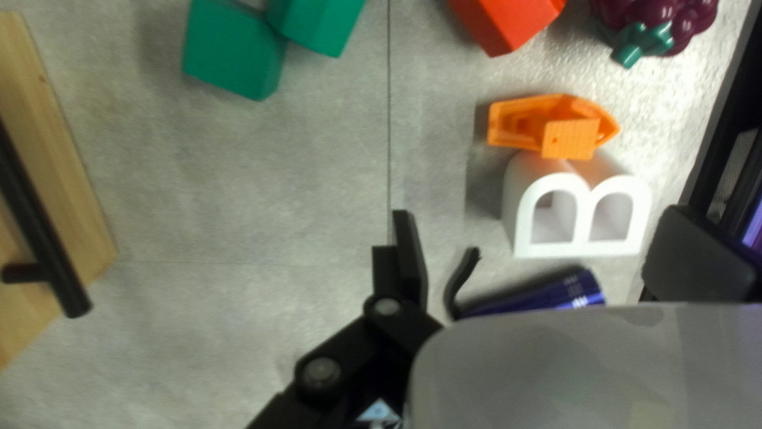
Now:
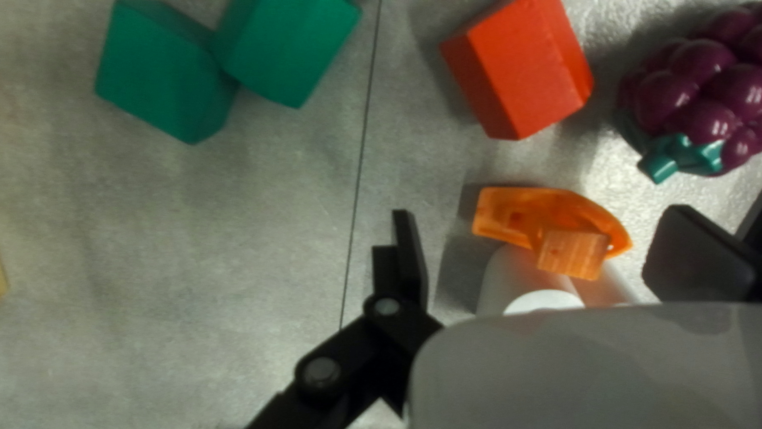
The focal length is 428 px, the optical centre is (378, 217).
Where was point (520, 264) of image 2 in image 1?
[530, 164]
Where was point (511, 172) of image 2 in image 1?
[513, 88]
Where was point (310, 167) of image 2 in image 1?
[349, 111]
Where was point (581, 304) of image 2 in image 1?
[580, 181]
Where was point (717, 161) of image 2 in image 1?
[670, 39]
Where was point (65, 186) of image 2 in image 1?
[156, 159]
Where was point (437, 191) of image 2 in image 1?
[455, 116]
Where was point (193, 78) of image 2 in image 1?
[254, 46]
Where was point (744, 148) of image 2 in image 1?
[688, 24]
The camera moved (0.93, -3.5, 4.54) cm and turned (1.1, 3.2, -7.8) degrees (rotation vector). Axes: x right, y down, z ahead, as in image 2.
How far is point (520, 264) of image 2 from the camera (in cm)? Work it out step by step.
Match in image 1: (530, 164)
Lens distortion: small
Corrected for the turn = (530, 164) rotated by (-1.1, -3.2, 7.8) degrees = (508, 192)
Shift in y = 192 − 264 = -72 px
Pixels from centre = 192 − 217 = -25 px
Depth = (focal length × move down − pixels from centre × move ahead) ÷ shift = (428 × (-3.5) − (-25) × 4.54) ÷ (-72) = (-1498 − (-113.5)) ÷ (-72) = -1384.5 ÷ (-72) = 19.2 cm
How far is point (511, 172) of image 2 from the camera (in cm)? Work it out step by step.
Match in image 1: (513, 88)
Lens distortion: small
Corrected for the turn = (513, 88) rotated by (-1.1, -3.2, 7.8) degrees = (502, 116)
Shift in y = 116 − 172 = -56 px
Pixels from centre = 116 − 217 = -101 px
Depth = (focal length × move down − pixels from centre × move ahead) ÷ shift = (428 × (-3.5) − (-101) × 4.54) ÷ (-56) = (-1498 − (-458.54)) ÷ (-56) = -1039.46 ÷ (-56) = 18.6 cm
